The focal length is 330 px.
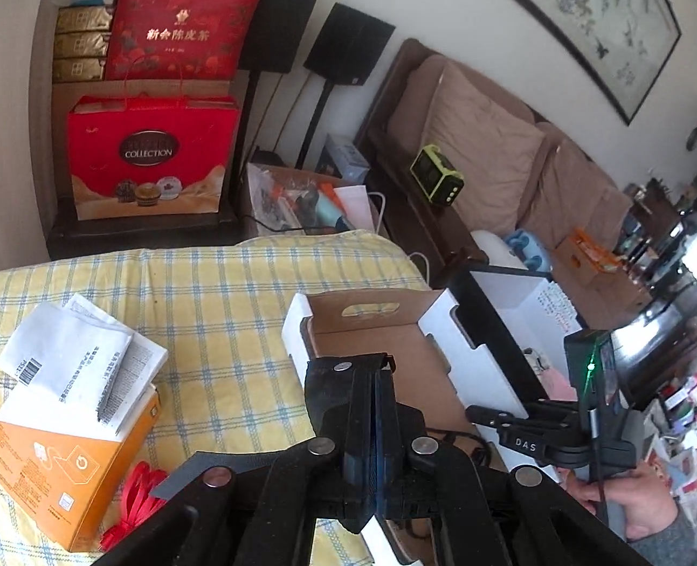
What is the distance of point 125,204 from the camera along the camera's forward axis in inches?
21.43

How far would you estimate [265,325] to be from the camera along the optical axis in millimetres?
319

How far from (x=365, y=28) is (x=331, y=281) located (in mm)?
718

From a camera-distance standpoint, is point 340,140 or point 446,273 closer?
point 446,273

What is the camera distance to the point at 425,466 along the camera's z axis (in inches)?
2.76

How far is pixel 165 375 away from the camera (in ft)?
0.797

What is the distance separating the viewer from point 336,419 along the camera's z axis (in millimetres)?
92

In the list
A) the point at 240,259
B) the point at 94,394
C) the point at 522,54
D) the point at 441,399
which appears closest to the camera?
the point at 94,394

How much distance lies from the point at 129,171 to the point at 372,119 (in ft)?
2.641

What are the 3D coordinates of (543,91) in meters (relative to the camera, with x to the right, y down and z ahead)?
(0.879, -0.903, 1.164)

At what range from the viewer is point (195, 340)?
0.909 feet

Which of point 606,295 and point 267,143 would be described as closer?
point 267,143

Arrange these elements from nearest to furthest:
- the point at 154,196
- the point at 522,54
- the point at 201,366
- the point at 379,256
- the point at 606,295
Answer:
the point at 201,366 → the point at 379,256 → the point at 154,196 → the point at 522,54 → the point at 606,295

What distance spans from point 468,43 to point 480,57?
0.084 meters

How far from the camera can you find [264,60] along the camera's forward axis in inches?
24.19

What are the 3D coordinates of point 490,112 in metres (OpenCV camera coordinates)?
(0.468, -0.583, 0.945)

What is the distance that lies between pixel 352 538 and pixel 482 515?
215 millimetres

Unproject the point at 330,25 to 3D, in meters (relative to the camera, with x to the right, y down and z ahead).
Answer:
(-0.062, -0.690, 0.698)

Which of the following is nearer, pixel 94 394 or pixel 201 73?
pixel 94 394

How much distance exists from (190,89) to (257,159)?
43.3 centimetres

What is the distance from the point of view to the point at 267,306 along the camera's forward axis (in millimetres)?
335

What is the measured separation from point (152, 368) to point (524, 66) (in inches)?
61.67

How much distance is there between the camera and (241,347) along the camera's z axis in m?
0.291
